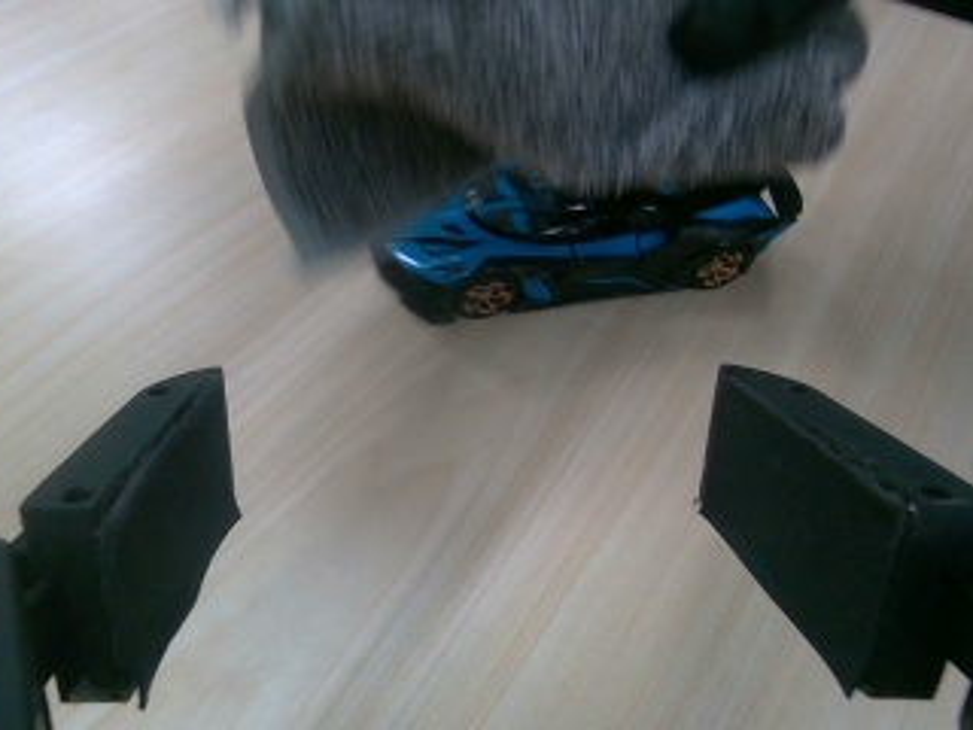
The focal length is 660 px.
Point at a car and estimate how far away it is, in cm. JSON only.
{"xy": [524, 247], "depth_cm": 22.4}
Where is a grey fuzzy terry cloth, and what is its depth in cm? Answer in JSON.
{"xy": [412, 92], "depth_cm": 12.6}
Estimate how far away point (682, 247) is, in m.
0.229
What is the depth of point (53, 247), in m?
0.246
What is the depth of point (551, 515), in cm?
19.4
